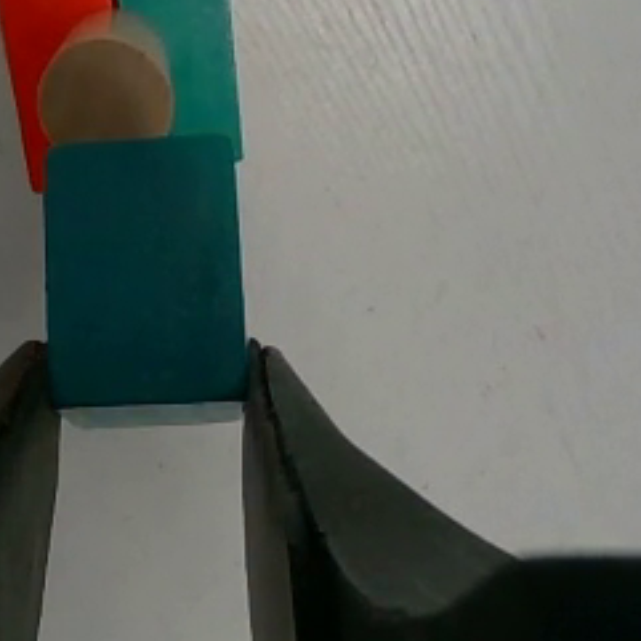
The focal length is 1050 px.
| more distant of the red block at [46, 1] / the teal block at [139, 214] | The red block |
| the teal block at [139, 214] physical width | 2.5 cm |
